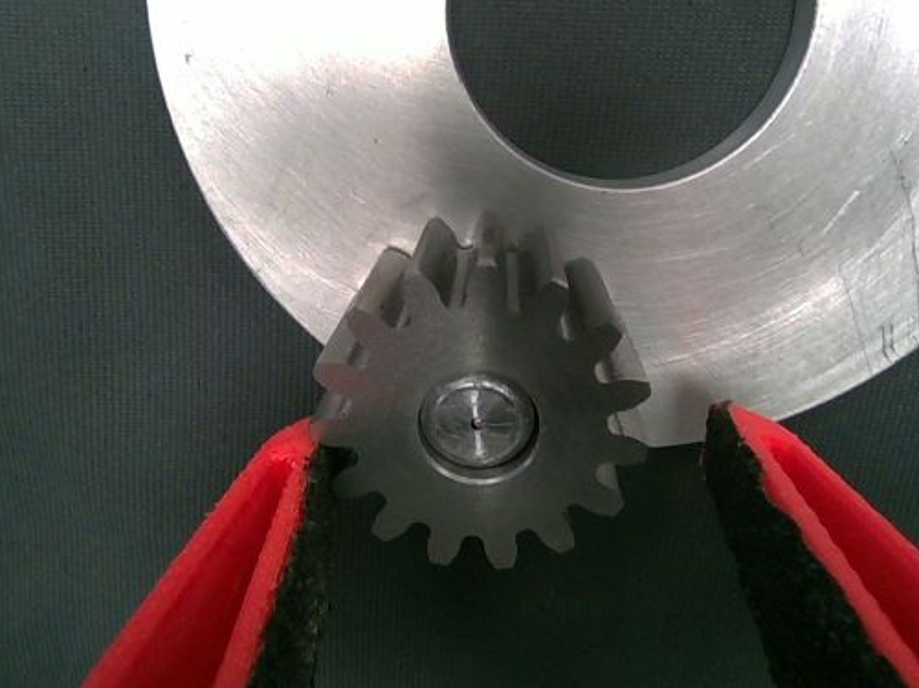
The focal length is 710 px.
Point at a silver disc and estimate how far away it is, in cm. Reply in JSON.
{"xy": [784, 265], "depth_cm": 11.0}
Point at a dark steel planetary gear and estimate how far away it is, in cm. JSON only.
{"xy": [479, 371], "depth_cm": 8.3}
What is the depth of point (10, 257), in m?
0.120
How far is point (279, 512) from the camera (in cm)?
7.5
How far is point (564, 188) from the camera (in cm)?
10.8
